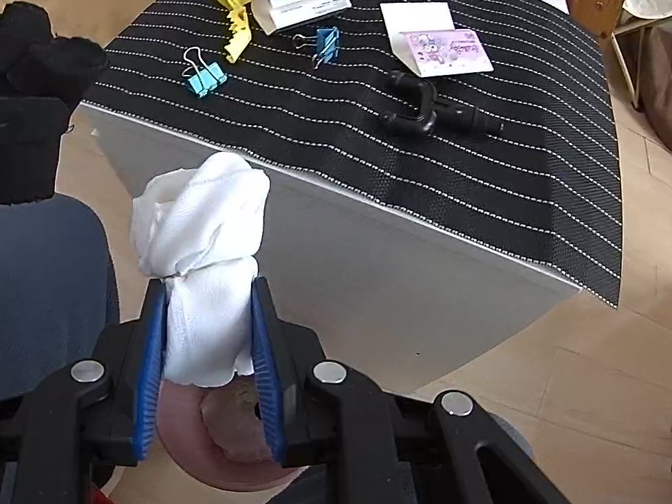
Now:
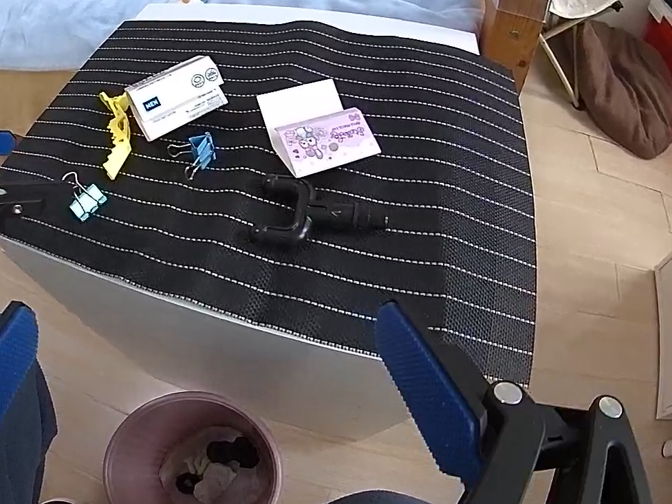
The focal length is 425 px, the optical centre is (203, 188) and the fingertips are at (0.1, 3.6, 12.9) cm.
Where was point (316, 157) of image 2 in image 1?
[438, 62]
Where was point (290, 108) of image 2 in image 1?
[411, 19]
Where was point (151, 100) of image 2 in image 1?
out of view
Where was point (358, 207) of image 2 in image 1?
[476, 112]
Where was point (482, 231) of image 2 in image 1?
[579, 157]
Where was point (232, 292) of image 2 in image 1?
[361, 172]
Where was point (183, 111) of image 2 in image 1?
[309, 6]
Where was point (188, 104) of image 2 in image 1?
[315, 0]
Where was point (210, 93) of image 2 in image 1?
out of view
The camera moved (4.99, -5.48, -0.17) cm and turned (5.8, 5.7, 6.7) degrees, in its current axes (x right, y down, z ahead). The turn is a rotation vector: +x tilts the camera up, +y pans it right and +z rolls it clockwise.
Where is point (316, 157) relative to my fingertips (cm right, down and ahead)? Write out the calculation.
In image 1: (438, 62)
Lens distortion: too large to triangulate
Depth by eye ≈ 26.7 cm
Right of the camera ≈ 7.3 cm
Down from the camera ≈ -2.1 cm
Offset = (right, down, depth) − fingertips = (7.3, -2.1, 26.7) − (0.1, 3.6, 12.9) = (7.2, -5.7, 13.8) cm
Between the fingers? no
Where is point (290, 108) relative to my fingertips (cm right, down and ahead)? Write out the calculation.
In image 1: (411, 19)
Lens distortion: too large to triangulate
Depth by eye ≈ 30.1 cm
Right of the camera ≈ 6.4 cm
Down from the camera ≈ -5.9 cm
Offset = (right, down, depth) − fingertips = (6.4, -5.9, 30.1) − (0.1, 3.6, 12.9) = (6.3, -9.5, 17.2) cm
Between the fingers? no
